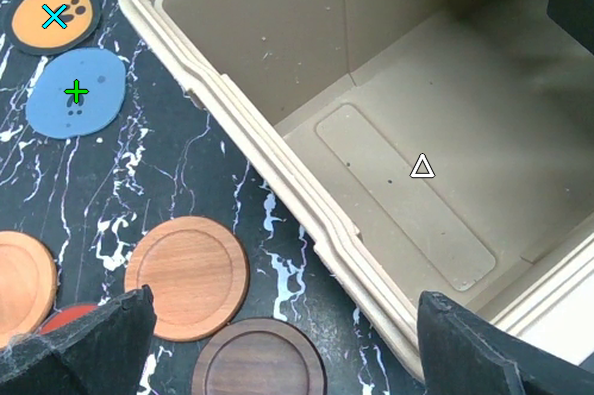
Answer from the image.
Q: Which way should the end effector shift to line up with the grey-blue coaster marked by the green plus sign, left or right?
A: Left for the grey-blue coaster marked by the green plus sign.
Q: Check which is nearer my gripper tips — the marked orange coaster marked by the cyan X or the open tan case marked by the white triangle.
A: The open tan case is nearest.
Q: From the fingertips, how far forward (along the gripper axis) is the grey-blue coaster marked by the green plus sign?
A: It's 0.290 meters.
